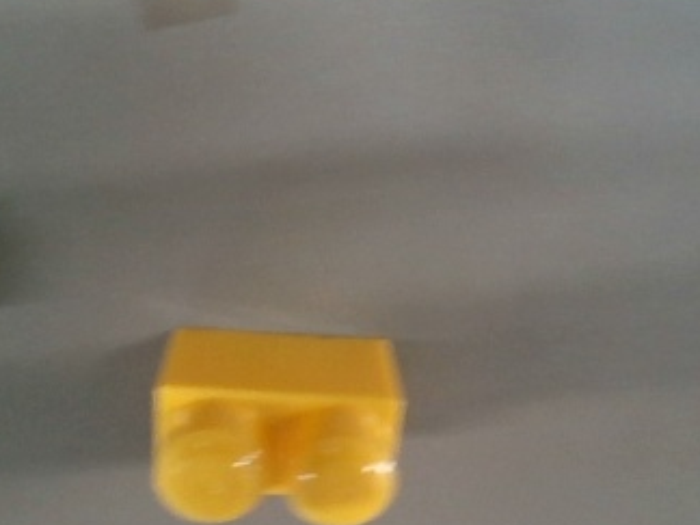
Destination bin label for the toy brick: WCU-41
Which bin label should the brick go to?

The brick should go to bin WCU-41.

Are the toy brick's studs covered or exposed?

Exposed

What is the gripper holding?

No gripper is visible, and nothing appears to be held.

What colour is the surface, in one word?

Grey

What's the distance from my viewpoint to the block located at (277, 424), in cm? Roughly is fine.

approx. 21 centimeters

